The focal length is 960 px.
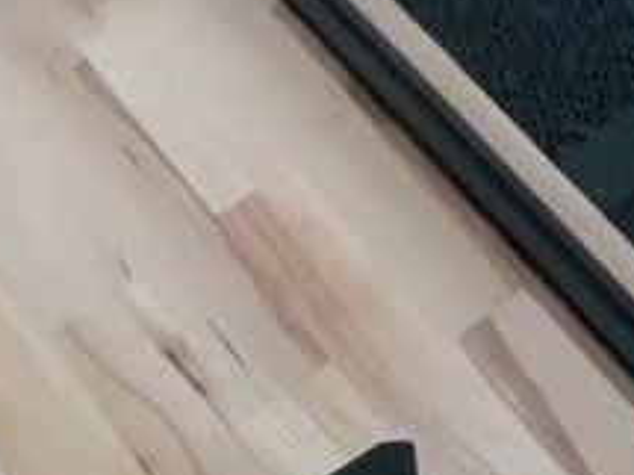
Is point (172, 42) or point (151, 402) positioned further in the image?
point (172, 42)

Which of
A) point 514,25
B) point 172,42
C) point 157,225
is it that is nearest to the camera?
point 157,225

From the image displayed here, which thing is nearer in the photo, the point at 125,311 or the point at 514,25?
the point at 125,311

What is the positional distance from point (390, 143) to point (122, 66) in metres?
0.138

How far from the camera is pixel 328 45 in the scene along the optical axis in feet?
1.646

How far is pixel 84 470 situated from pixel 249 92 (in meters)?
0.193

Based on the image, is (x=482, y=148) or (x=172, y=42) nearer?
(x=482, y=148)

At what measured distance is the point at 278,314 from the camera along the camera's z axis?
1.427 feet

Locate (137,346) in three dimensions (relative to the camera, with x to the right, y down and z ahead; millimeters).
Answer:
(-74, 48, 436)

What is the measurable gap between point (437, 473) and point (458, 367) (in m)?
0.048

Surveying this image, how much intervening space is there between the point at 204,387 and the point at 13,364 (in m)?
0.081

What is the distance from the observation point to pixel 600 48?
0.821 metres

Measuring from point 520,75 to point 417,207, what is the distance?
407mm

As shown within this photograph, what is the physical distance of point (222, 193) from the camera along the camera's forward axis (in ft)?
1.536

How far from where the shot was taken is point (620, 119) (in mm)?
783

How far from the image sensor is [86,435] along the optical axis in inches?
16.54

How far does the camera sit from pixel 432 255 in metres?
0.439

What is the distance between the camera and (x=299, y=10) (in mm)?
514

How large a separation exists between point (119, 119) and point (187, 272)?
9.1 cm

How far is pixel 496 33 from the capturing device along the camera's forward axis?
2.763 feet

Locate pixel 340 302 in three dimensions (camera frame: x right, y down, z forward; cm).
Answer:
(1.2, 2.9, 43.4)

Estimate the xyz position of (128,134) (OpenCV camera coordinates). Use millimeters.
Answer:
(-84, -47, 490)

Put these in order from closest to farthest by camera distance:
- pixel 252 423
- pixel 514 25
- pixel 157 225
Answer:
pixel 252 423, pixel 157 225, pixel 514 25
